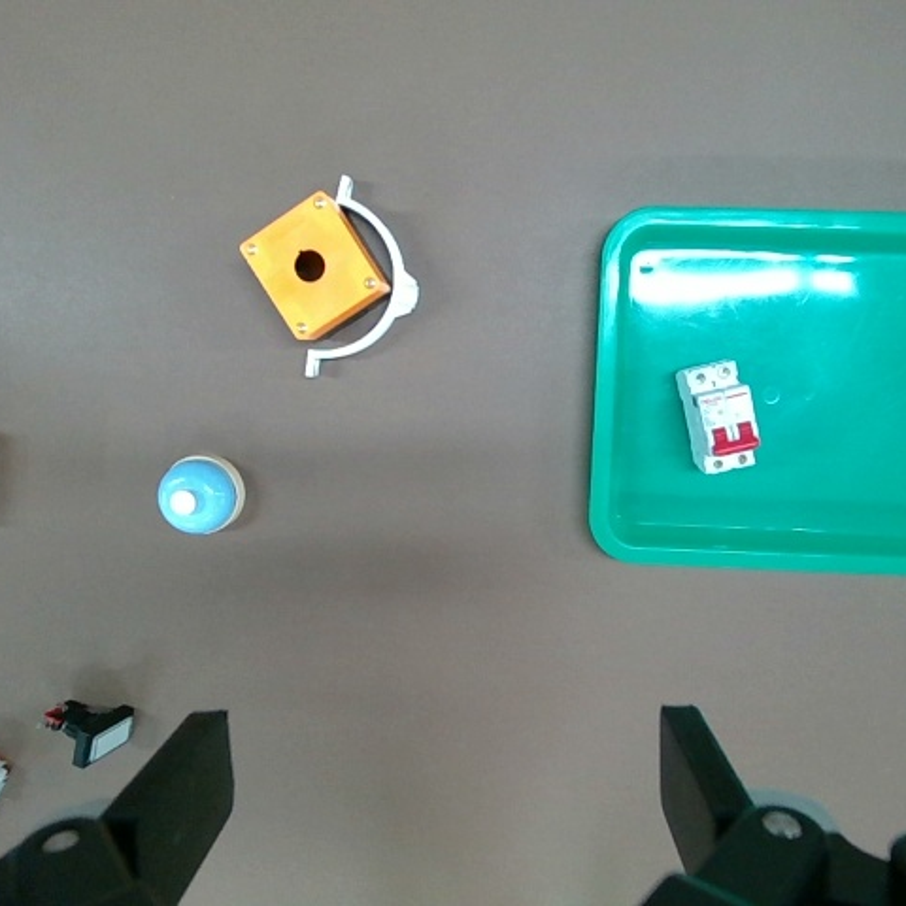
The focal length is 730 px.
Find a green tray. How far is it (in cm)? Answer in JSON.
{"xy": [893, 340], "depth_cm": 54.9}
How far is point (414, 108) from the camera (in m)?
0.544
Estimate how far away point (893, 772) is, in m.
0.600
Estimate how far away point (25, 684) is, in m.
0.632
